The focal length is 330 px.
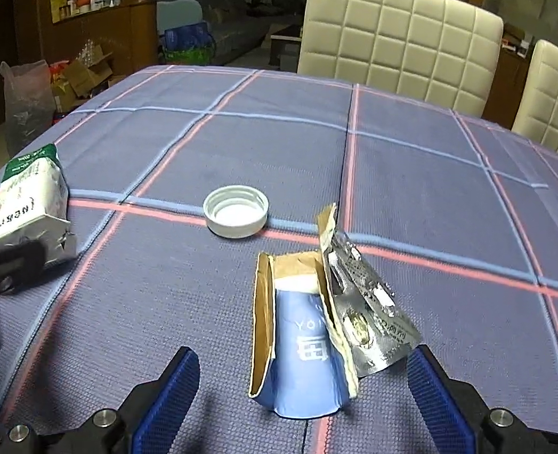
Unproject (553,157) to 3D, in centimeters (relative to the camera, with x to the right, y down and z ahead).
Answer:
(45.1, -13.6, 40.1)

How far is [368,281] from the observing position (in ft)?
0.48

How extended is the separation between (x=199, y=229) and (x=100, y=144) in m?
0.18

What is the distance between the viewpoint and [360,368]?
134mm

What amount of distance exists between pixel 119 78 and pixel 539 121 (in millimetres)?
2293

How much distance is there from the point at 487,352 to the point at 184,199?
0.22 meters

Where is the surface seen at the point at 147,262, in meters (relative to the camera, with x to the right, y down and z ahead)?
(-0.076, 0.019, 0.179)

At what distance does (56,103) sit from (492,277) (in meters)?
2.52

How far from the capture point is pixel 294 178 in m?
0.25

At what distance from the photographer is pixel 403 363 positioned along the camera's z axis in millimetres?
141

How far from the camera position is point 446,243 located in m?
0.21

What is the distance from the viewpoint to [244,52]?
141.46 inches

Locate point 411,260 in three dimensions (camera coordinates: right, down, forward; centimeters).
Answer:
(8.3, 1.9, 19.4)

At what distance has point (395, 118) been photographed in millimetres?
373

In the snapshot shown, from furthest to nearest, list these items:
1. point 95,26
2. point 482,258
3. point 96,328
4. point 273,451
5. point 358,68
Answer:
point 95,26, point 358,68, point 482,258, point 96,328, point 273,451

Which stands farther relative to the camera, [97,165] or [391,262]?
[97,165]

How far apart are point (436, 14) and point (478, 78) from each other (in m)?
0.16

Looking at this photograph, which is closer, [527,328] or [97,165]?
[527,328]

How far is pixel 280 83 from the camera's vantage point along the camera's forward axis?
1.416 ft

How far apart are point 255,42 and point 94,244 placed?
4417mm

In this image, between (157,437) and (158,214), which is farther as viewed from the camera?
(158,214)

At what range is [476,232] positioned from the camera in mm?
222

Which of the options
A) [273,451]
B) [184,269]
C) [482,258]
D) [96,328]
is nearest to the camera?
[273,451]
